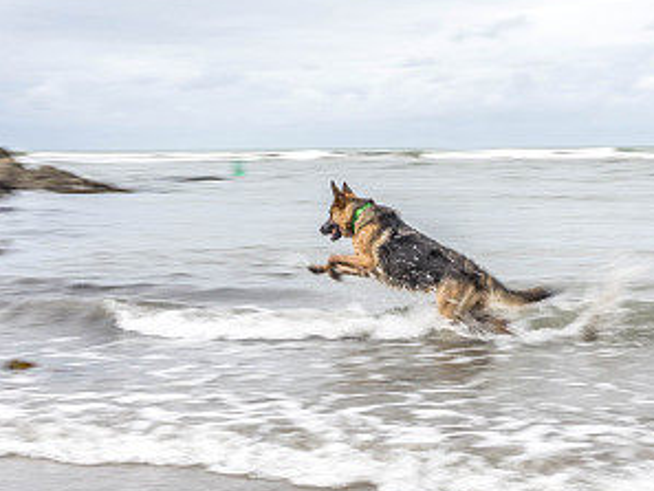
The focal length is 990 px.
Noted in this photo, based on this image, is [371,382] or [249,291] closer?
[371,382]

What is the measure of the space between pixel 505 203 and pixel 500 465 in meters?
26.4

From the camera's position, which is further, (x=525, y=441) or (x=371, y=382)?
(x=371, y=382)

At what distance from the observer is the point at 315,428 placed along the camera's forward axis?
636cm

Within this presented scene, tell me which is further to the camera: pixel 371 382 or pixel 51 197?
pixel 51 197

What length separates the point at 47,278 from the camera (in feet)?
46.0

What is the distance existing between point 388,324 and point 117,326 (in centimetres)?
280

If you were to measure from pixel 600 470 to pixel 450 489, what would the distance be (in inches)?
33.8

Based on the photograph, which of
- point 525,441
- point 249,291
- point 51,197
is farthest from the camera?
point 51,197

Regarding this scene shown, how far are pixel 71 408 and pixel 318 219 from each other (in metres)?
18.7

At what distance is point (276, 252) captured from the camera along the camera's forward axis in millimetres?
17658

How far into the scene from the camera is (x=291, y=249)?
59.7ft

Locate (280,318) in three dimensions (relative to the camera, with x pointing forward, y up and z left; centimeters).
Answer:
(1079, -78, 47)

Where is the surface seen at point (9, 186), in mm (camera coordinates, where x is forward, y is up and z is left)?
(35629, 2078, 10849)

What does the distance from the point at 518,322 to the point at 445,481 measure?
5.47 meters

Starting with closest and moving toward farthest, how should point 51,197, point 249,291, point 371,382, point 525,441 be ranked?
point 525,441 < point 371,382 < point 249,291 < point 51,197

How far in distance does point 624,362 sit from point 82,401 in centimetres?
436

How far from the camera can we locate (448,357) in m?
8.92

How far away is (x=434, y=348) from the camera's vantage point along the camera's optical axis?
30.8 feet

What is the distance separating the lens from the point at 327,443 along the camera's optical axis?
600 cm

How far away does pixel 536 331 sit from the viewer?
1000cm

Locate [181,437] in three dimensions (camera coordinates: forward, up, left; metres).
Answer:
(6.24, -1.18, 0.87)

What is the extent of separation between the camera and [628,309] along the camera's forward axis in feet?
35.0
